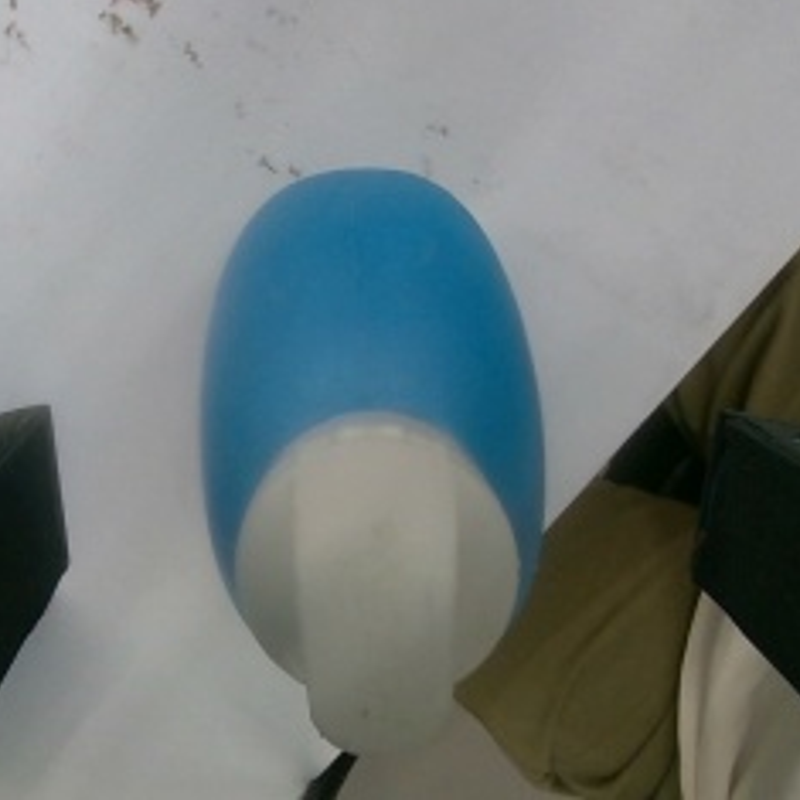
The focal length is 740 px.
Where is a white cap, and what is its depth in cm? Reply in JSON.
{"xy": [376, 542], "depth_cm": 7.6}
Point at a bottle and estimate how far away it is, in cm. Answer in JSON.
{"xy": [369, 393], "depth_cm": 8.9}
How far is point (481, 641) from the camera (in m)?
0.083
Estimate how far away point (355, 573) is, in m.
0.075
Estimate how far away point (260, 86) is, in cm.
25.0
